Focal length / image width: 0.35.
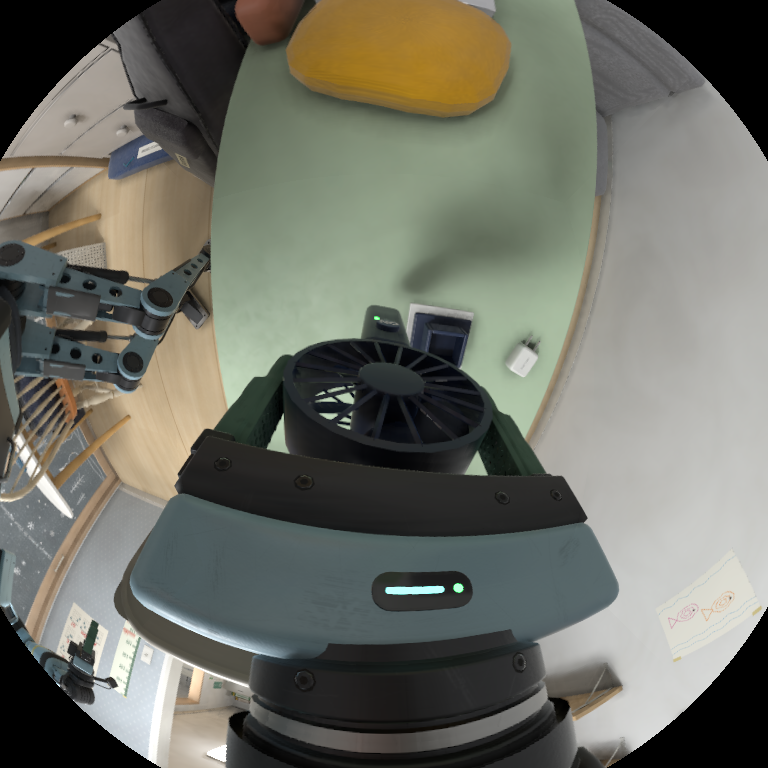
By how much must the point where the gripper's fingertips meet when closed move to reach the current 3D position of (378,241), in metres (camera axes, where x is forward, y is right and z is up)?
(0.148, -0.007, 0.178)

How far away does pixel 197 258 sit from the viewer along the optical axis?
62.8 cm

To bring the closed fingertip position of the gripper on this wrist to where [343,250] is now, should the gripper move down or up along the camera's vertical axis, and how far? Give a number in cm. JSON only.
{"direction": "up", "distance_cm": 16.9}

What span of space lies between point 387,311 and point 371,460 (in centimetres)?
18.4

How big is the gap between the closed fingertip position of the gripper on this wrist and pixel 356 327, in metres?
0.221

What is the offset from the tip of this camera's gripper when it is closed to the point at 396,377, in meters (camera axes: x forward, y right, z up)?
(-0.027, 0.006, 0.004)

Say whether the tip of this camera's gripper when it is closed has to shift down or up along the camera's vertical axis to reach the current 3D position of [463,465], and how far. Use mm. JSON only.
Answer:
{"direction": "down", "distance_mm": 32}

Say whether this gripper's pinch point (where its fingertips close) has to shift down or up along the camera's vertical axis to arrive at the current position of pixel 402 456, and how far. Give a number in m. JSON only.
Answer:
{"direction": "down", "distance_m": 0.023}

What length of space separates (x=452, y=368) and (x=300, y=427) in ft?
0.313

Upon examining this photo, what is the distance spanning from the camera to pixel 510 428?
11.6 cm

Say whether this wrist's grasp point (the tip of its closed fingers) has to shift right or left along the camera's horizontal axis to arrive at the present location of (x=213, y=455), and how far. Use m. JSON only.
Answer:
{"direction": "left", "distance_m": 0.042}

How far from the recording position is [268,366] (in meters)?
0.380

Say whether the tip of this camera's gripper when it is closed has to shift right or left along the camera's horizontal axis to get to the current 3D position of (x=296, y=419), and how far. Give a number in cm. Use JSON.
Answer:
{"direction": "left", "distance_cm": 3.3}

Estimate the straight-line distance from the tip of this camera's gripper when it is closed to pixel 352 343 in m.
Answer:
0.031

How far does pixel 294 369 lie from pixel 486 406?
3.58 inches

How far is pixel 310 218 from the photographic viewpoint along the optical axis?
283 mm

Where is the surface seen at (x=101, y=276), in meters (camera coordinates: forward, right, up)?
(0.310, -0.614, 0.233)

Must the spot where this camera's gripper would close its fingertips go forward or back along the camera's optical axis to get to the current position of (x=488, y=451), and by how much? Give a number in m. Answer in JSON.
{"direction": "back", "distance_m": 0.034}

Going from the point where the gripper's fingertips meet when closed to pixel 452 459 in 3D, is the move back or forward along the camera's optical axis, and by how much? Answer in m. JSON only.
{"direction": "back", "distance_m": 0.061}

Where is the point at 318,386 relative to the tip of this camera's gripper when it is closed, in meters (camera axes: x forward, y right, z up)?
(0.004, -0.039, -0.001)
